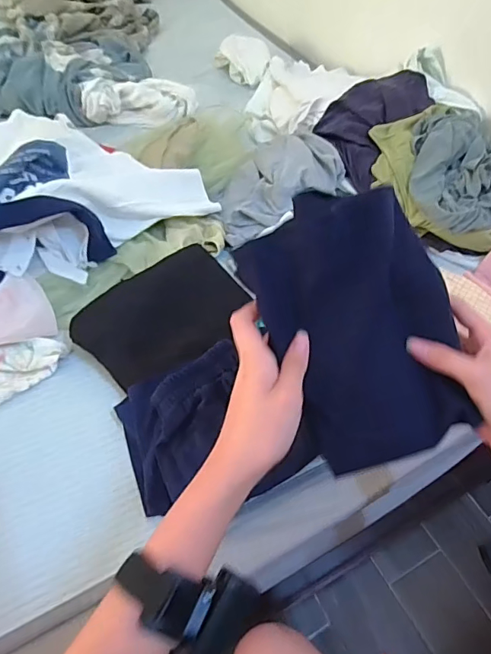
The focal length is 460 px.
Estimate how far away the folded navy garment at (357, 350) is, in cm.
35.6
